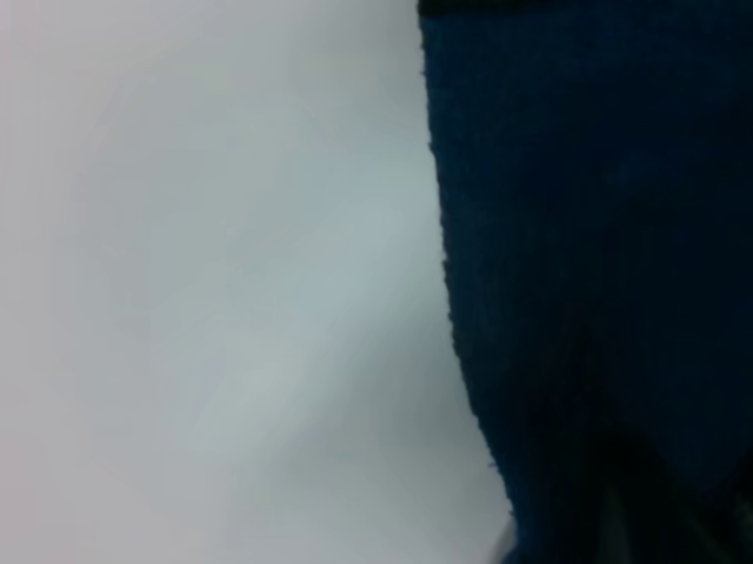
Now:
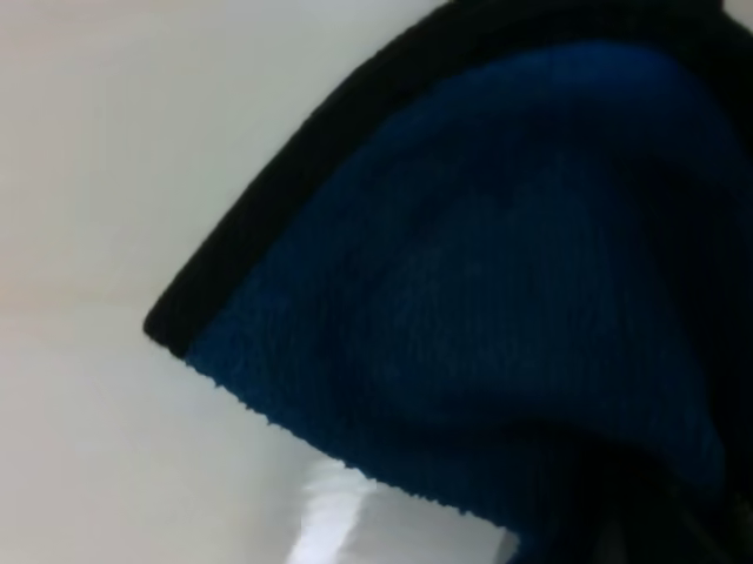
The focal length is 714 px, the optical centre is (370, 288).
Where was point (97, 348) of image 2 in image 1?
out of view
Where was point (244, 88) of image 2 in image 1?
out of view
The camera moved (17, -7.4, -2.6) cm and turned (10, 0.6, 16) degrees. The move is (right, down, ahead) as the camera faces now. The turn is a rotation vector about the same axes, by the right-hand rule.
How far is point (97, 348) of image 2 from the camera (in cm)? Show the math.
Same point in image 1: out of view, so can't triangulate
Depth by eye ~ 14.2 cm
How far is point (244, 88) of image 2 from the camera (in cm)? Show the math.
Same point in image 1: out of view, so can't triangulate
Depth by eye ~ 13.6 cm
